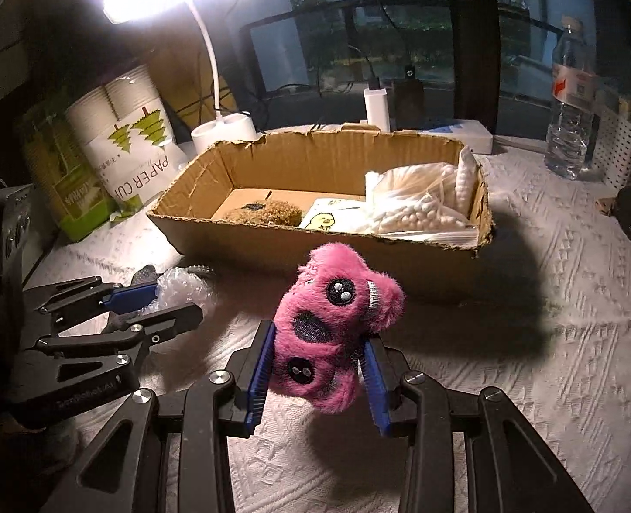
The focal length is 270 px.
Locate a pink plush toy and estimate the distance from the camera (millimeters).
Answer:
(333, 328), 103 millimeters

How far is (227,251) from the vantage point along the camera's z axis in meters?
0.204

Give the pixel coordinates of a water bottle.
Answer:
(571,97)

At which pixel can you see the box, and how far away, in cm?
[302,241], 15.3 cm

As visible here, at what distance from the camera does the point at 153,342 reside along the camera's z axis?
13.1 cm

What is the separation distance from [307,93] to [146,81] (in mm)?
289

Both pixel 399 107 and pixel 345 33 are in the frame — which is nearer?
pixel 399 107

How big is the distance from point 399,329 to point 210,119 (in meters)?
0.498

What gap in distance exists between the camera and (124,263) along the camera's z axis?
0.268 meters

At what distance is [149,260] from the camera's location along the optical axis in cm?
26.3

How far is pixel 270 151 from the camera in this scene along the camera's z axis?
0.265m

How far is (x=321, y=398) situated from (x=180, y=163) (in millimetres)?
407

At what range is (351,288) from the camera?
0.347ft

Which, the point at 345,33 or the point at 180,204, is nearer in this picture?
the point at 180,204

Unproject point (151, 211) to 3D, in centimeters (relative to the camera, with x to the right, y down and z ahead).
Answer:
(-14.7, -4.0, 20.6)

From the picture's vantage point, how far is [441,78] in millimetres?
374

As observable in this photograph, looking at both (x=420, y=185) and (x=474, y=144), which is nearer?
(x=420, y=185)

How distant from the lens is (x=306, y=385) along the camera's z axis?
103 mm

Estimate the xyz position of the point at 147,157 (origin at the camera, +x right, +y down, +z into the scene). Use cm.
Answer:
(-24.2, -14.3, 31.4)

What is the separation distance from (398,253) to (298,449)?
0.124 m

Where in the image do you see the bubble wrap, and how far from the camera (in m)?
(185,286), 0.163 m
